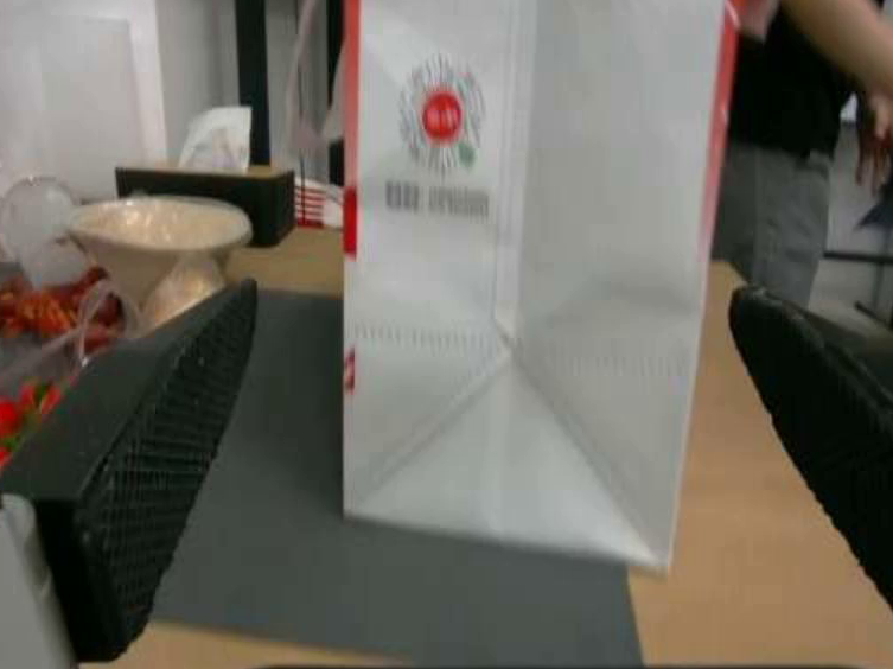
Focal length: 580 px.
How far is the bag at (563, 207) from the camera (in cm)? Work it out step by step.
Real size ≈ 18.3 cm
Opposite edges: (346, 193), (713, 218)
Size in pixels = √((713 − 346)² + (218 − 193)²) = 368 px
Distance = focal length × real size ÷ size in pixels = 580 × 18.3 ÷ 368 = 28.8 cm
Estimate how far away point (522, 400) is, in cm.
32.1
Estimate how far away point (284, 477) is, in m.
0.38
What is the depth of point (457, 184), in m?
0.30
